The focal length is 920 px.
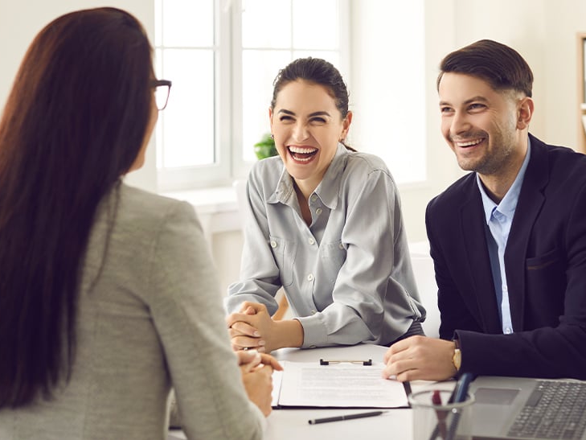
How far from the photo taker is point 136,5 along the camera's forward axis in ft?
10.7

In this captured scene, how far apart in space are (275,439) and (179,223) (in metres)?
0.44

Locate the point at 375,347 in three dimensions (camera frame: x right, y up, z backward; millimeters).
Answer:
(172, -264, -1912)

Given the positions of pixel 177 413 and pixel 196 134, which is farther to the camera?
pixel 196 134

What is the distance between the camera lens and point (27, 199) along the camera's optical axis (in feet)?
3.34

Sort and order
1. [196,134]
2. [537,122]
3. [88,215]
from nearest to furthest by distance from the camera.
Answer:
1. [88,215]
2. [196,134]
3. [537,122]

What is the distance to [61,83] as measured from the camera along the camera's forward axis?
104 cm

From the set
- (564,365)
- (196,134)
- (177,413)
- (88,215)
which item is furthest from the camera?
(196,134)

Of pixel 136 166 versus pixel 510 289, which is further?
pixel 510 289

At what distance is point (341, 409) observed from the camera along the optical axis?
146 cm

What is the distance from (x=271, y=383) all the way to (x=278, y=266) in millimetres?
820

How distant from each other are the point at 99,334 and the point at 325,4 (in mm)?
3768

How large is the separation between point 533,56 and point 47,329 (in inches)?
170

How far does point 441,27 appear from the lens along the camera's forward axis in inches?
181

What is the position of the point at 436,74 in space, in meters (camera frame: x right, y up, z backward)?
(0.71, 0.72, -4.53)

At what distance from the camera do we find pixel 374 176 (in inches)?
84.1

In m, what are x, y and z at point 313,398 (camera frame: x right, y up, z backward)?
(0.03, -0.29, -1.51)

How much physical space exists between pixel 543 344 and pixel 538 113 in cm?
355

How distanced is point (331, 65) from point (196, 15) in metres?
1.93

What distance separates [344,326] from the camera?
6.33ft

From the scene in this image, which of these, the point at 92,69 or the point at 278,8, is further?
the point at 278,8

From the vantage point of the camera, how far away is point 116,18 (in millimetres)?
1082

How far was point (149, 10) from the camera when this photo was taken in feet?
10.8
